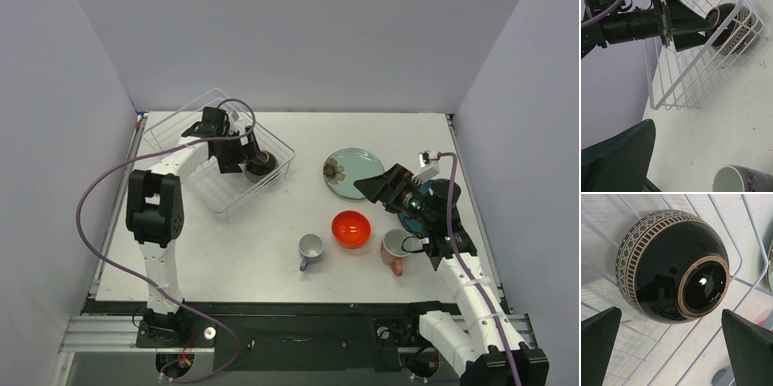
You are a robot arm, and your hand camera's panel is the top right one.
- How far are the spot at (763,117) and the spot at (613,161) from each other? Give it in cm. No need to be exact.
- ~35 centimetres
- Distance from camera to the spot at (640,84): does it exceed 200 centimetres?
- no
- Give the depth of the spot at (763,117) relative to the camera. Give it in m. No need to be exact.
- ~0.40 metres
